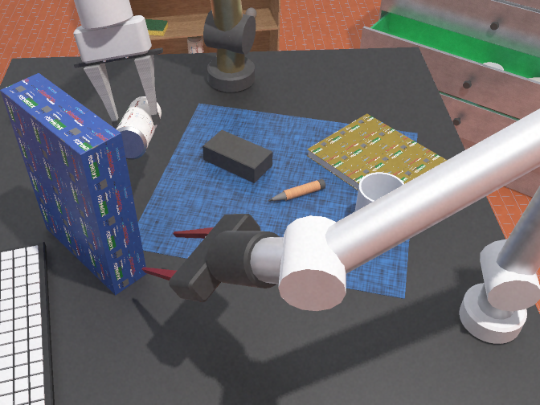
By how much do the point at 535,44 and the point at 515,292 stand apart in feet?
5.012

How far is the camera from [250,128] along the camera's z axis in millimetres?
1184

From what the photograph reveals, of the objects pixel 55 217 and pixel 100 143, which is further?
pixel 55 217

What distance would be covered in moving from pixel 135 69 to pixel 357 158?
54.0 cm

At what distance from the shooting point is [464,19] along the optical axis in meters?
2.150

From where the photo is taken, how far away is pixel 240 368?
0.815 metres

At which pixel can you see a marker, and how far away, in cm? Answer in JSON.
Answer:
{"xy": [300, 190], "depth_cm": 103.9}

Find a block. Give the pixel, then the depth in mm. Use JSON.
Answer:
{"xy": [238, 156], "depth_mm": 1069}

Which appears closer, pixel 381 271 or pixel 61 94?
pixel 61 94

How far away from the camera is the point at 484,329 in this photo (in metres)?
0.837

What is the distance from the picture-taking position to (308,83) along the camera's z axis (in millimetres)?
1295

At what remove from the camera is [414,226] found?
587mm

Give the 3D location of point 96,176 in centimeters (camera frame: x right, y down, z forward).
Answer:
(-21.1, -3.2, 74.6)

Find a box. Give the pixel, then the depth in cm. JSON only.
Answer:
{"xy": [78, 179], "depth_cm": 75.8}

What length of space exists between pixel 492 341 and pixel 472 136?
1508mm

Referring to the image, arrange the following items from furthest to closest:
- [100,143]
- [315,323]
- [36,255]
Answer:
[36,255] > [315,323] > [100,143]

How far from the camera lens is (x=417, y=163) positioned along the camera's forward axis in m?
1.093

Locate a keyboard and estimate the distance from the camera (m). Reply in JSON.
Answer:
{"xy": [1, 330], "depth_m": 0.827}

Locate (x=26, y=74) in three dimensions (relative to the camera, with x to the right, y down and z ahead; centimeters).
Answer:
(-51.9, -27.4, 130.9)

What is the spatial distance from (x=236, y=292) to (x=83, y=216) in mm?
244

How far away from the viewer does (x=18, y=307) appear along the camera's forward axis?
0.857m
